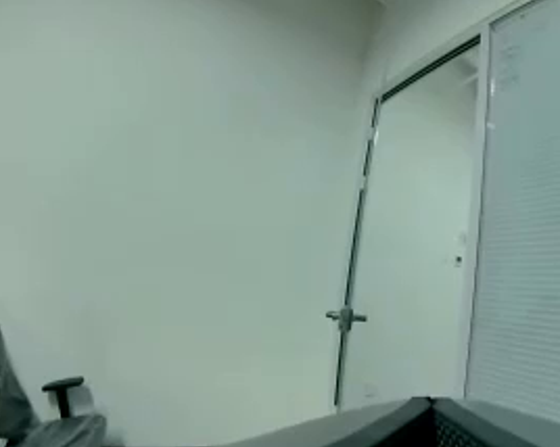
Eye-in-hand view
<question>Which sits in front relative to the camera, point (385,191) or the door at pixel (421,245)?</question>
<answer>the door at pixel (421,245)</answer>
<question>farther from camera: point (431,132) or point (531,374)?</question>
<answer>point (431,132)</answer>
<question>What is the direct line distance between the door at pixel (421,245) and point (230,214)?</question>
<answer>101 cm</answer>
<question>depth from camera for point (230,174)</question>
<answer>182 cm</answer>
